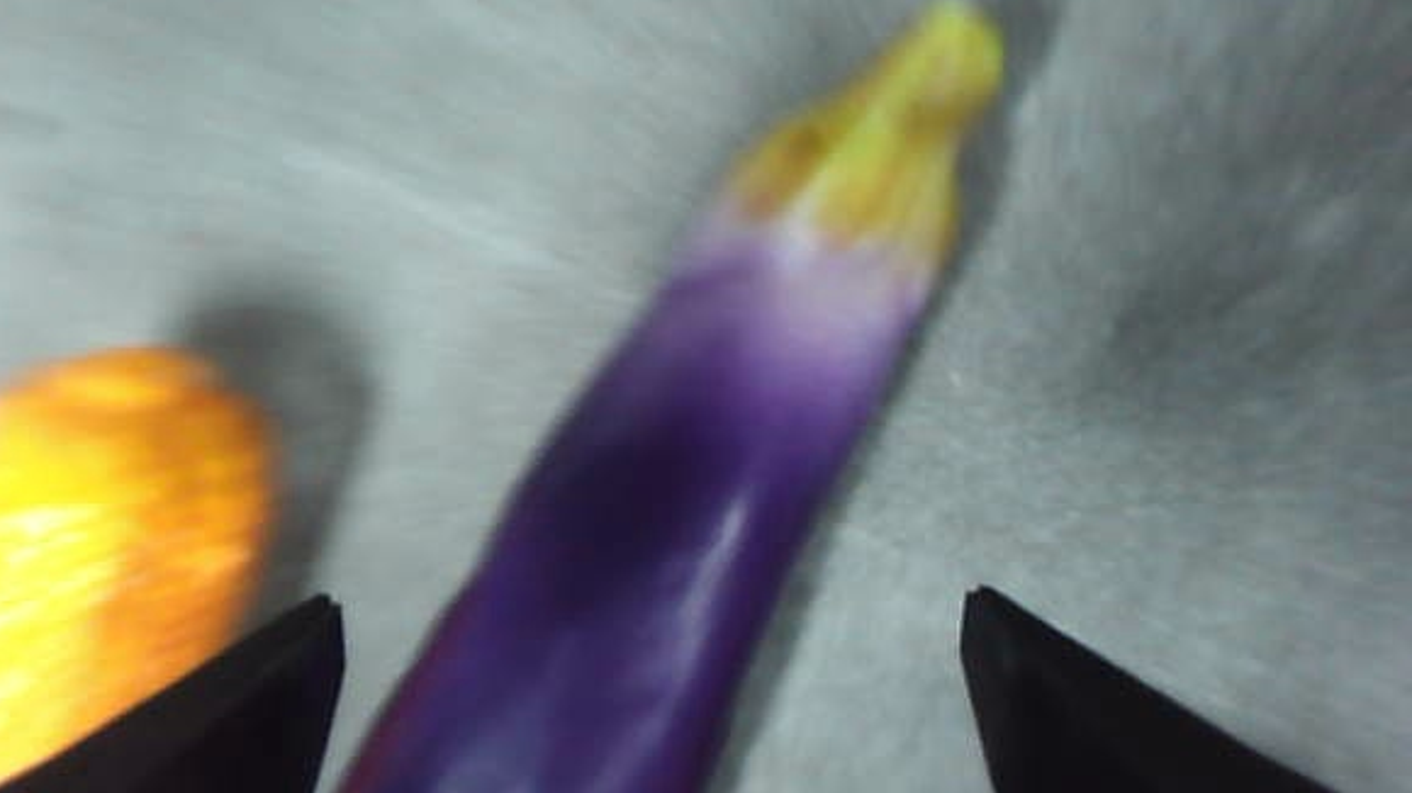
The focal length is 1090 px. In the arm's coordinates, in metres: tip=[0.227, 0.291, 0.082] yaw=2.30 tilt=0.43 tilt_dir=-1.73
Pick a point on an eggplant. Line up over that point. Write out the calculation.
Eggplant: pixel (634, 611)
Spot straight below the gripper: (681, 607)
Error right in the image ≈ -0.006 m
Error up in the image ≈ 0.000 m
Image right, in the arm's axes = (cos(yaw), sin(yaw)) = (cos(2.30), sin(2.30)) = (-0.666, 0.746)
Image up, in the arm's axes = (-sin(yaw), cos(yaw)) = (-0.746, -0.666)
Move = error right × image right + error up × image up = -0.006 × (-0.666, 0.746) + 0.000 × (-0.746, -0.666) = (0.004, -0.004) m
Target = tip + move = (0.227, 0.291) + (0.004, -0.004) = (0.231, 0.287) m
Distance to move = √(0.004² + (-0.004)²) = 0.006 m
Lined up to begin with (within 0.02 m)? 0.006 < 0.02, so yes
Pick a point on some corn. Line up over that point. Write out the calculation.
Corn: pixel (52, 538)
Spot straight below the gripper: (681, 607)
Error right in the image ≈ -0.093 m
Error up in the image ≈ 0.003 m
Image right, in the arm's axes = (cos(yaw), sin(yaw)) = (cos(2.30), sin(2.30)) = (-0.666, 0.746)
Image up, in the arm's axes = (-sin(yaw), cos(yaw)) = (-0.746, -0.666)
Move = error right × image right + error up × image up = -0.093 × (-0.666, 0.746) + 0.003 × (-0.746, -0.666) = (0.060, -0.071) m
Target = tip + move = (0.227, 0.291) + (0.060, -0.071) = (0.287, 0.220) m
Distance to move = √(0.060² + (-0.071)²) = 0.093 m
Lined up to begin with (within 0.02 m)? 0.093 ≥ 0.02, so no
